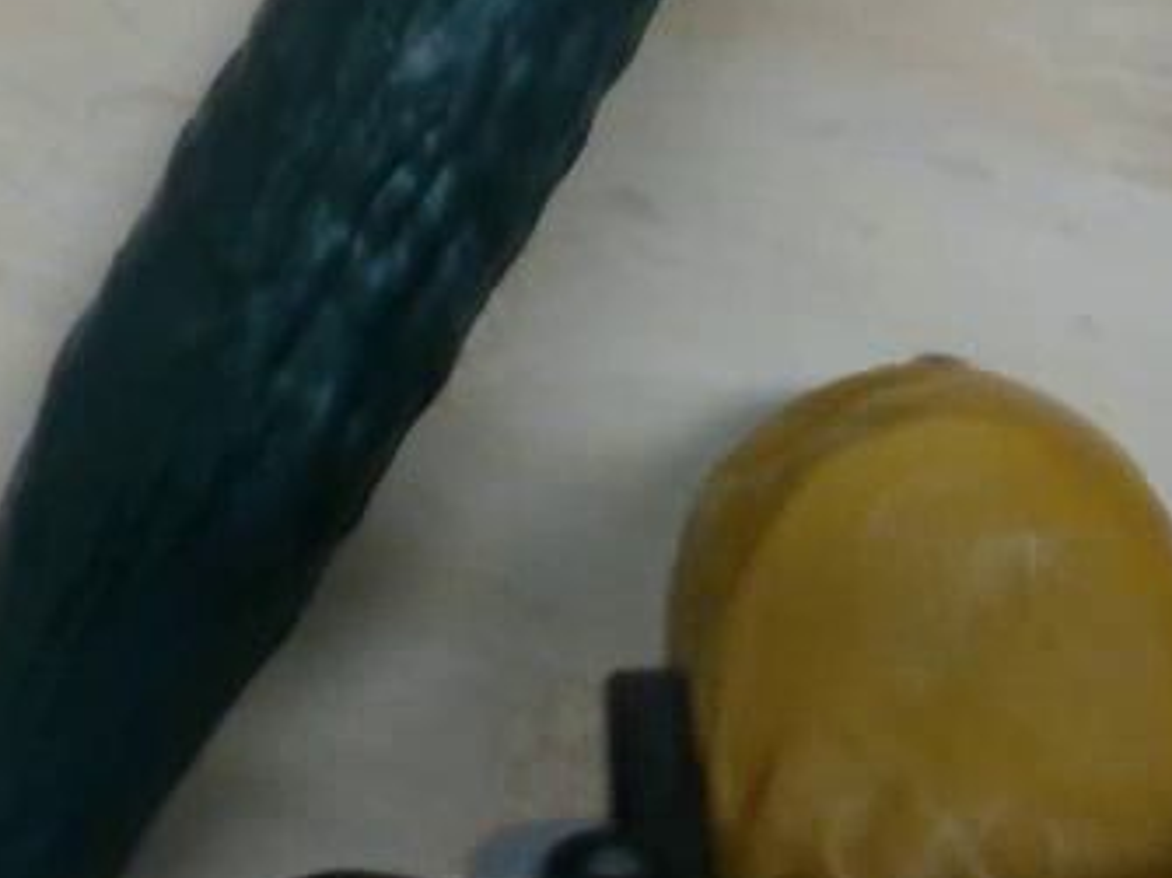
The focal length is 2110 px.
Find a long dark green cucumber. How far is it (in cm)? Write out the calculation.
Pixel: (365, 169)
Edge pixels: (62, 361), (348, 529)
Apparent size = sqrt((348 - 62)^2 + (529 - 361)^2) = 332 px
True size: about 3.3 cm
Distance = focal length * true size / apparent size = 2110 * 3.3 / 332 = 21.0 cm
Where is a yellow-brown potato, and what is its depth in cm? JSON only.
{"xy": [932, 589], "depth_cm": 16.9}
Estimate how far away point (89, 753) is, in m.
0.207
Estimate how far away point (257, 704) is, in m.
0.230
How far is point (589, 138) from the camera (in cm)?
23.6
